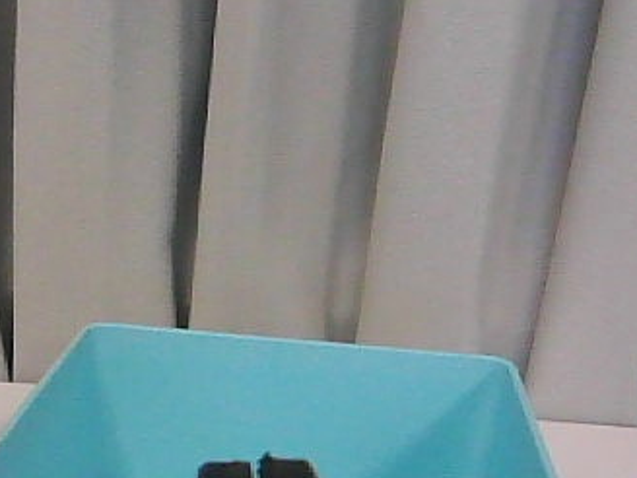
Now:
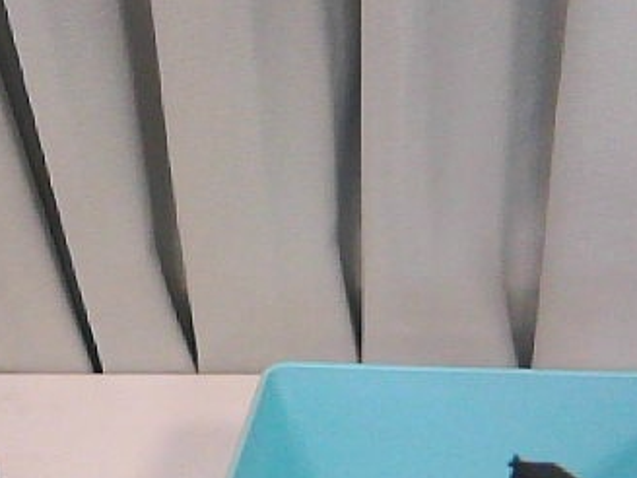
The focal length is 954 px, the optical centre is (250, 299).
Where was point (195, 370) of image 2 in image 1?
[8, 378]
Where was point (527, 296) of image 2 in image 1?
[347, 324]
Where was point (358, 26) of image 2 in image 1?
[209, 31]
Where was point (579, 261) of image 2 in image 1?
[396, 285]
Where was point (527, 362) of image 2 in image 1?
hidden
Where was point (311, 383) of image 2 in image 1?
[129, 346]
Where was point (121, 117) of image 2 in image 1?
out of view
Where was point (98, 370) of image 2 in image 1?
out of view
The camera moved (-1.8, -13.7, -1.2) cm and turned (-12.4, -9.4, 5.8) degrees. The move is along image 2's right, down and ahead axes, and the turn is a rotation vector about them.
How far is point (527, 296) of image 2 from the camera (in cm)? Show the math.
Same point in image 1: (347, 324)
Lens distortion: small
With the camera's turn undone = (347, 324) rotated by (12.4, 9.4, -5.8) degrees = (505, 94)
Disparity in y = 94 - 296 = -202 px
Pixels from centre = 94 - 299 = -205 px
Depth = (focal length * move down - pixels from centre * move ahead) / disparity = (954 * (-13.7) - (-205) * (-1.2)) / (-202) = (-13069.8 - 246) / (-202) = -13315.8 / (-202) = 65.9 cm
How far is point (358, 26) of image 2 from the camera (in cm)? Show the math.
Same point in image 1: (209, 31)
Lens distortion: small
With the camera's turn undone = (209, 31) rotated by (12.4, 9.4, -5.8) degrees = (329, -214)
Disparity in y = -214 - 26 = -240 px
Pixels from centre = -214 - 299 = -513 px
Depth = (focal length * move down - pixels from centre * move ahead) / disparity = (954 * (-13.7) - (-513) * (-1.2)) / (-240) = (-13069.8 - 615.6) / (-240) = -13685.4 / (-240) = 57.0 cm
